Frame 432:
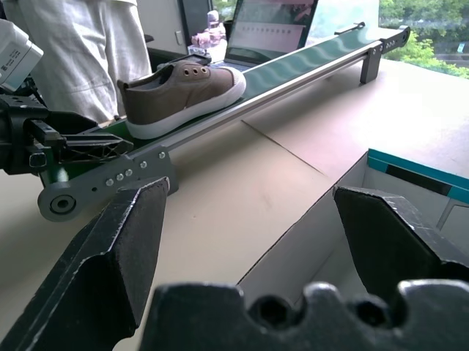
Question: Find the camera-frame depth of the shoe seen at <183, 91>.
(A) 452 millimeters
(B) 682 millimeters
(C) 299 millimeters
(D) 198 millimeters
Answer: C

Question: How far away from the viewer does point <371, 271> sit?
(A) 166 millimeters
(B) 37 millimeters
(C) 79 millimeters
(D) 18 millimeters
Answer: C

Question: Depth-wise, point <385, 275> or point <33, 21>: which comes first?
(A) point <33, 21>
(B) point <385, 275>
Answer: B

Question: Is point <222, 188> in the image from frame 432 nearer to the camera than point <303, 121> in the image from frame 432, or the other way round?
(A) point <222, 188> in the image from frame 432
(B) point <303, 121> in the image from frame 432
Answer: A

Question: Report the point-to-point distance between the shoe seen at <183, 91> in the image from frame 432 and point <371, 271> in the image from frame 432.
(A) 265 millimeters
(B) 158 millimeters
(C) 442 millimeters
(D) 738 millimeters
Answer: A

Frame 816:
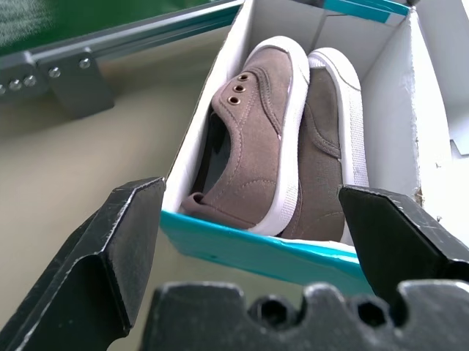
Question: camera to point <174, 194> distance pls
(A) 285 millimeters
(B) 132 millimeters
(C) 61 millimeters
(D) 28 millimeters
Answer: B

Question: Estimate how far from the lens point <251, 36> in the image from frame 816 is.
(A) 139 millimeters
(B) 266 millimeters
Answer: B

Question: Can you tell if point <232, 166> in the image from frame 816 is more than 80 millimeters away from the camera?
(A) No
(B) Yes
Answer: B

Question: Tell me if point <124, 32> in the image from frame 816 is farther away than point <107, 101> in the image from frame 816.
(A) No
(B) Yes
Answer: A

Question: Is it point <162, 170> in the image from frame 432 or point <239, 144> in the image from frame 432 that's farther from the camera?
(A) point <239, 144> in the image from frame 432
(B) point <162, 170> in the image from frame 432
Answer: A

